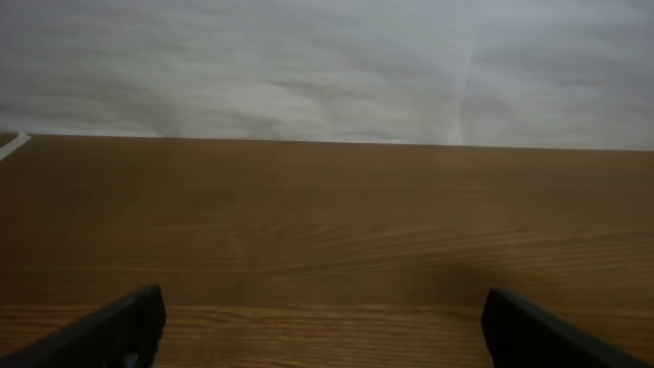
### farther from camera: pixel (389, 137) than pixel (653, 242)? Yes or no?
Yes.

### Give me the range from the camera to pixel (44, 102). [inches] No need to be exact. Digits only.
23

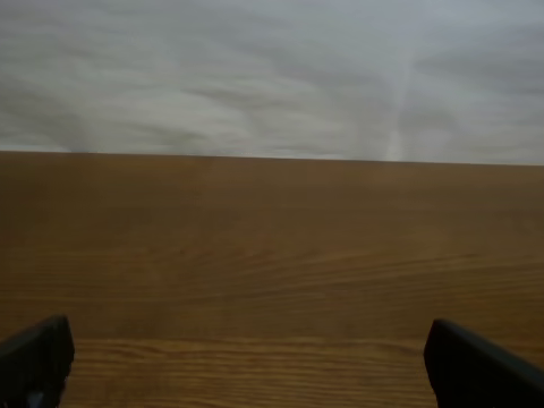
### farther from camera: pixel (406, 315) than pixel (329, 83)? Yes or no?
No.

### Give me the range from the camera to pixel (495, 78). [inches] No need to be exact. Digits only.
24

